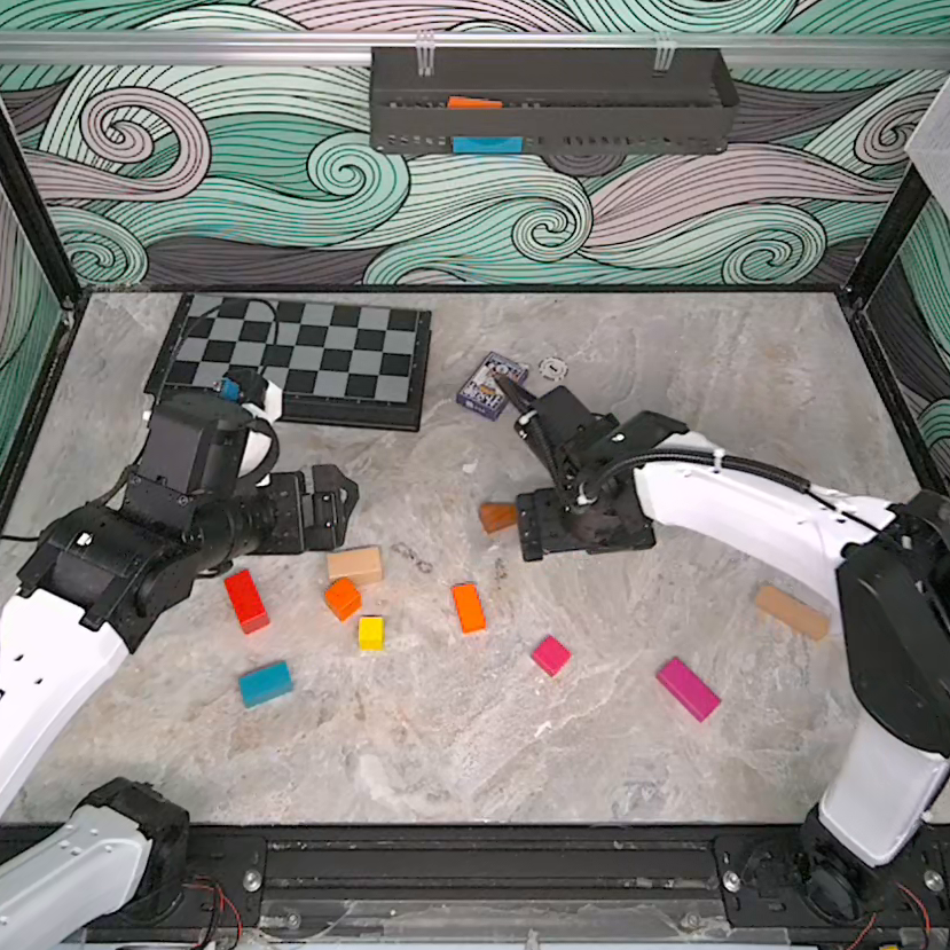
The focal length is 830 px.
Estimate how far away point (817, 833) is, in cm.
66.2
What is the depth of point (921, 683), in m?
0.468
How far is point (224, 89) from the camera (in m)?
1.032
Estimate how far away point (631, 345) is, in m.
1.170
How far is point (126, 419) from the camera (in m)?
1.092
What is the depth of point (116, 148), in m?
1.098
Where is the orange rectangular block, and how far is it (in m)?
(466, 599), 0.924 m
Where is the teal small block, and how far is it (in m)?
(258, 685), 0.868 m
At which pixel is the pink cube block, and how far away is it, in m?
(550, 656), 0.886 m
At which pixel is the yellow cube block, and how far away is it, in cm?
(371, 633), 87.9 cm
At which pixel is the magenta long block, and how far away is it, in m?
(693, 693), 0.858 m
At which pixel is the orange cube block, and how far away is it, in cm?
(343, 597), 91.0 cm
